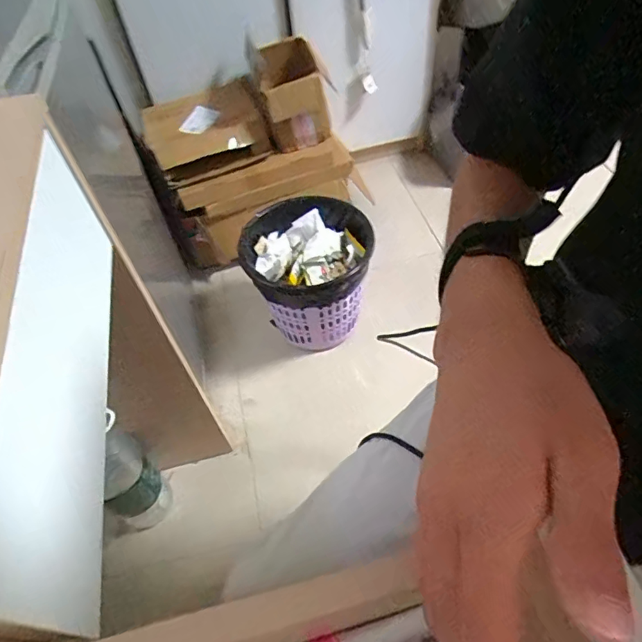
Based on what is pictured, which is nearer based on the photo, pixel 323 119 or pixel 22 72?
pixel 22 72

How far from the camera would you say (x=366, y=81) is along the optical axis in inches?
56.02

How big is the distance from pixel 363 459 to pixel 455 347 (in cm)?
24.3

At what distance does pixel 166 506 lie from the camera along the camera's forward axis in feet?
3.22

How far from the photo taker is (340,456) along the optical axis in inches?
40.94

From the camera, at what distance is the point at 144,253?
128.6cm

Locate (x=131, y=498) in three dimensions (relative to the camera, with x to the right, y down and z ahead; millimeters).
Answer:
(-339, 317, 870)

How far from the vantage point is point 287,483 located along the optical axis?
3.254 feet

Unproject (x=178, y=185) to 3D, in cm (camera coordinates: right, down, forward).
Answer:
(-35.3, -33.5, 120.9)

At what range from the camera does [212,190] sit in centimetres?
122.7

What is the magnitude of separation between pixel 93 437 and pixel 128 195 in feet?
3.01

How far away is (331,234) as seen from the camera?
1.08 metres

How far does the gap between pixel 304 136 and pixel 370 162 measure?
0.44 m

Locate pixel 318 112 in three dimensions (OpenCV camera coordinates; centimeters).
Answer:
(-0.7, -53.1, 123.8)

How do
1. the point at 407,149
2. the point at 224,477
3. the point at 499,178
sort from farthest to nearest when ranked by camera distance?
the point at 407,149 > the point at 224,477 > the point at 499,178

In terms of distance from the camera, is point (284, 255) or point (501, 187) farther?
point (284, 255)

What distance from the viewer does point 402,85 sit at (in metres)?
1.48

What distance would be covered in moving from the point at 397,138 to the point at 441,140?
0.15 metres

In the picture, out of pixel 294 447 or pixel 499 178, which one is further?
pixel 294 447

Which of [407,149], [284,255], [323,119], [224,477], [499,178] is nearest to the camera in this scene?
[499,178]

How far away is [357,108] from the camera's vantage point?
4.842 ft

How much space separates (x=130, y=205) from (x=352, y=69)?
73.3cm

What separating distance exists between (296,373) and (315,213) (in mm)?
376
